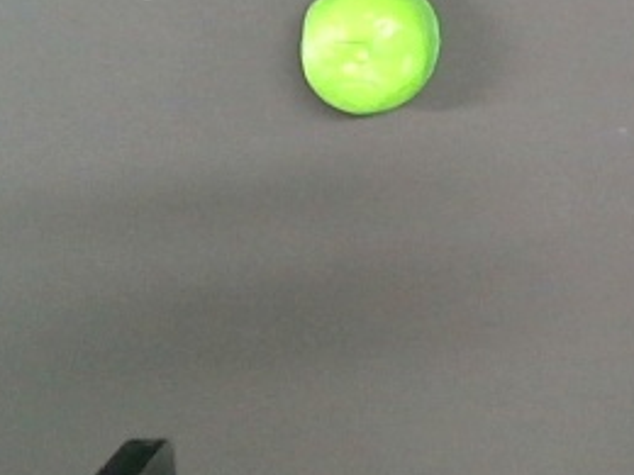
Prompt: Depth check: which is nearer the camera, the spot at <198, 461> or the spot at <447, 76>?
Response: The spot at <447, 76>

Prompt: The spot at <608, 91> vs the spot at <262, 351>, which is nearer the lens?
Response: The spot at <608, 91>

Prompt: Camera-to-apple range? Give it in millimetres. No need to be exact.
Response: 485 mm

